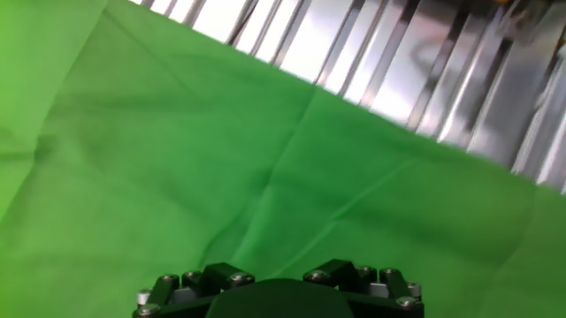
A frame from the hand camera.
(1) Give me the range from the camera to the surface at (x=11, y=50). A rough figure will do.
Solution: ~33 centimetres.
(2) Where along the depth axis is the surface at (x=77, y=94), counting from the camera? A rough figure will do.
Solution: ~32 centimetres.
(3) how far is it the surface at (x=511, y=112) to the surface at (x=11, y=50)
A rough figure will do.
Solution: ~40 centimetres.
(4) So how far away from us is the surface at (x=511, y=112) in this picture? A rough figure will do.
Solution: ~31 centimetres.
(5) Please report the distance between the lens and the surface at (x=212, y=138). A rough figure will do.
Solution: ~31 centimetres.
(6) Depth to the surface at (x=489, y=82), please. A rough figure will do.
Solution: ~31 centimetres.
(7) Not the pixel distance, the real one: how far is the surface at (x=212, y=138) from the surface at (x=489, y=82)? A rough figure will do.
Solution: ~22 centimetres.
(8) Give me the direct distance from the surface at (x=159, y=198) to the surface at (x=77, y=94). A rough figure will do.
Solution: ~11 centimetres.
